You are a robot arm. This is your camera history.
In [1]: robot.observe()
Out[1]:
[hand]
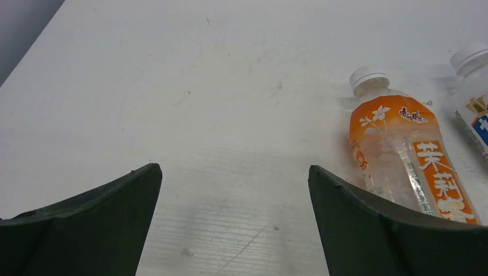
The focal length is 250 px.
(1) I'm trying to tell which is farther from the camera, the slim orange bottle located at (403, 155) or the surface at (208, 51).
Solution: Of the slim orange bottle located at (403, 155) and the surface at (208, 51), the camera is farther from the surface at (208, 51).
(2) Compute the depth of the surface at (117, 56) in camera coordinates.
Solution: The z-distance from the camera to the surface at (117, 56) is 28.2 centimetres.
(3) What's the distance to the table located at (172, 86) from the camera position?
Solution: From the lens, the table located at (172, 86) is about 26.4 centimetres away.
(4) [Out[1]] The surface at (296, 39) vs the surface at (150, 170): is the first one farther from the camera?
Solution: Yes.
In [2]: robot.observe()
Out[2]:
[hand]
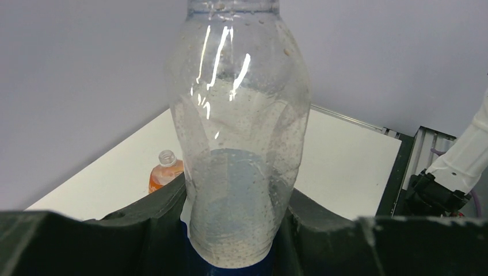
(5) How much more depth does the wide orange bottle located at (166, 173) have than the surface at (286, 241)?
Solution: The wide orange bottle located at (166, 173) is more remote from the camera than the surface at (286, 241) by 38.5 centimetres.
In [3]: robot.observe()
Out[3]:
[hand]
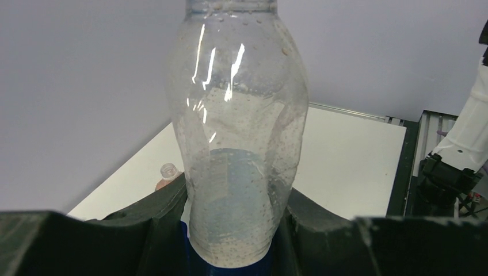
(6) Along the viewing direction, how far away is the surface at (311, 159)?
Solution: Along the camera's viewing axis, the surface at (311, 159) is 66.8 centimetres out.
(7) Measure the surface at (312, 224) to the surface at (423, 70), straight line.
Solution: distance from the surface at (312, 224) to the surface at (423, 70) is roughly 77.5 centimetres
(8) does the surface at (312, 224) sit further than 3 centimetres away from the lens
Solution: Yes.
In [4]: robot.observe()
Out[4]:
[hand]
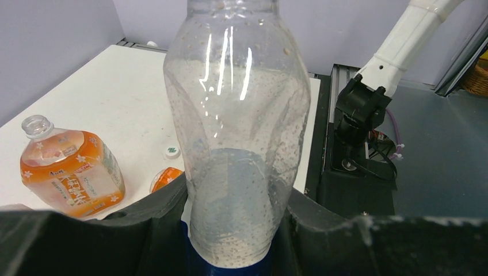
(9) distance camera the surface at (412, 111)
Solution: From the viewpoint of this photo, the surface at (412, 111) is 63.6 centimetres away.
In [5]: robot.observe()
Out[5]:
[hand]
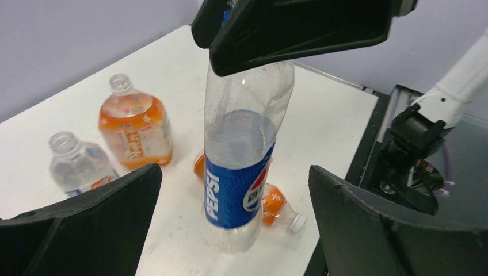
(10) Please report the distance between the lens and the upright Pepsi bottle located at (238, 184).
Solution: The distance from the camera to the upright Pepsi bottle located at (238, 184) is 16.5 centimetres.
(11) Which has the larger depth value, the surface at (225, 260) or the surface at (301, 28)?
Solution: Measured from the camera, the farther of the surface at (225, 260) and the surface at (301, 28) is the surface at (225, 260).
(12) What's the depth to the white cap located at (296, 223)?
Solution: Looking through the camera, the white cap located at (296, 223) is about 40.1 centimetres away.
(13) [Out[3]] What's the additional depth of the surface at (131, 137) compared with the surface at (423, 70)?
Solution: How much farther the surface at (131, 137) is than the surface at (423, 70) from the camera: 11.7 centimetres.
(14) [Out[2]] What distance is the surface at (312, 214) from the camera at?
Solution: The estimated depth of the surface at (312, 214) from the camera is 7.7 centimetres.
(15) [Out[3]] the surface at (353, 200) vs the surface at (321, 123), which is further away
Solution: In terms of distance to the camera, between the surface at (353, 200) and the surface at (321, 123) the larger belongs to the surface at (321, 123).
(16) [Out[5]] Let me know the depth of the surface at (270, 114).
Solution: Measured from the camera, the surface at (270, 114) is 13.9 centimetres away.
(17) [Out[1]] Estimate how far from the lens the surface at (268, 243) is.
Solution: The estimated depth of the surface at (268, 243) from the camera is 19.4 centimetres.
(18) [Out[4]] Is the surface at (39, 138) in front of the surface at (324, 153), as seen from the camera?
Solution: Yes.
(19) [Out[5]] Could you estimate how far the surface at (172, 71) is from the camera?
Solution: The surface at (172, 71) appears at a camera distance of 71.4 centimetres.
